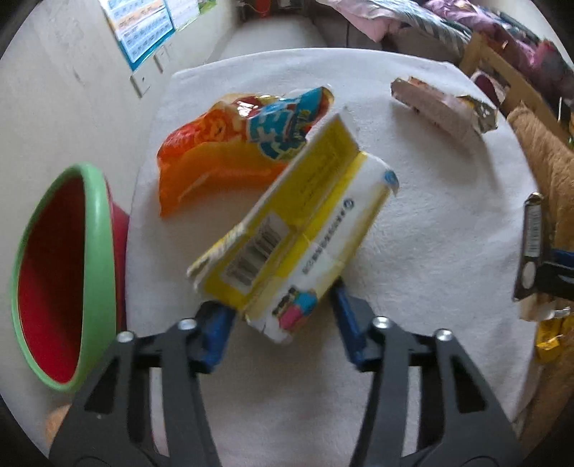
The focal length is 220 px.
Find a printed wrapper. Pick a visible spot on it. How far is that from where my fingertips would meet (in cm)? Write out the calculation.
Where the fingertips would meet: at (284, 283), depth ≈ 13.1 cm
Printed wrapper: at (276, 265), depth ≈ 10.6 cm
Ahead = object depth - fingertip depth = 10.6 - 13.1 = -2.5 cm
Right of the fingertips ≈ -0.4 cm
Down from the fingertips ≈ -1.6 cm
Distance = √(ahead² + right² + down²) = √((-2.5)² + (-0.4)² + (-1.6)²) = 3.0 cm
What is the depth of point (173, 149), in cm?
14.0
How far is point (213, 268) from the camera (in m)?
0.089
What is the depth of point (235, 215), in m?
0.148
